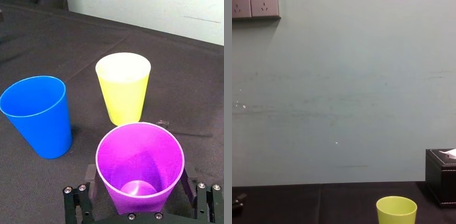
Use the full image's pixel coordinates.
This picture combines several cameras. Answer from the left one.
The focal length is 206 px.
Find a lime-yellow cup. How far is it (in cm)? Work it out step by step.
Location: (122, 88)
Edge pixels: (102, 93), (148, 81)
Span in pixels = √((148 − 102)² + (93 − 81)²) = 48 px
Physical span ≈ 5.5 cm
Depth = focal length × physical span ÷ span in pixels = 206 × 5.5 ÷ 48 = 23.6 cm
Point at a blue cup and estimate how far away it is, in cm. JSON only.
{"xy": [35, 115], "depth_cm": 18.1}
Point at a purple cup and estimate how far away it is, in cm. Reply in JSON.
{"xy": [139, 165], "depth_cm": 19.0}
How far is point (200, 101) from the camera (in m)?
0.313
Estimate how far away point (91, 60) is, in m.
0.409
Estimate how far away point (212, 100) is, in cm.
31.4
